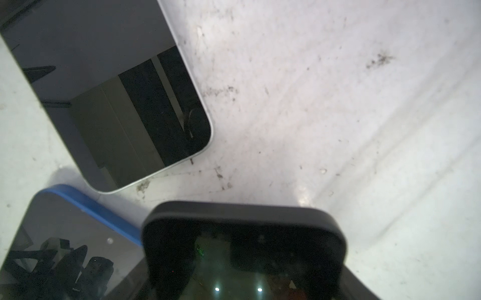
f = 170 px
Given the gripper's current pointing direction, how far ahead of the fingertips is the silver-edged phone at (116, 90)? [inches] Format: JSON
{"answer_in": 0.9}
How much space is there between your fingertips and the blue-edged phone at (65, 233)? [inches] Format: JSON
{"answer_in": 3.7}
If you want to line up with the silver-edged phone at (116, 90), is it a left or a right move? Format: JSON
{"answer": "left"}
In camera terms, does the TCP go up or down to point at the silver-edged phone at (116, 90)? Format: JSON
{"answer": "up"}
